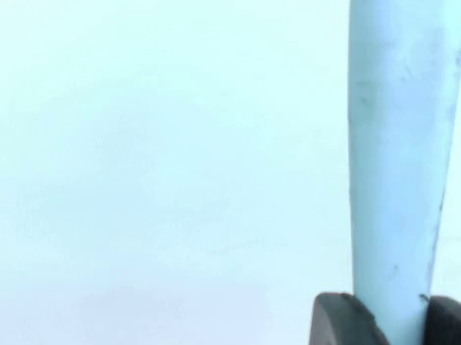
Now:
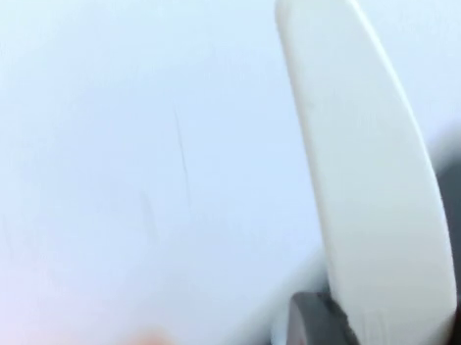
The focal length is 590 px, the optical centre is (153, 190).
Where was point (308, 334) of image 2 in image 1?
on the gripper
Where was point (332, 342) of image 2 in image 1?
on the gripper
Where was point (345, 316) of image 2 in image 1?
on the gripper
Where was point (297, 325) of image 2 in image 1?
on the gripper
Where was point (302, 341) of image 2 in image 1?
on the gripper
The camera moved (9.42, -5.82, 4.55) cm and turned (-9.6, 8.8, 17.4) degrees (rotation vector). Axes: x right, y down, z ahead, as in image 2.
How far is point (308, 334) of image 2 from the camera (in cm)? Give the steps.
Same point in image 1: it moves with the camera, so can't triangulate
Depth by eye ~ 9.3 cm
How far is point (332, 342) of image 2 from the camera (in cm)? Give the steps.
Same point in image 1: it moves with the camera, so can't triangulate
Depth by eye ~ 9.0 cm
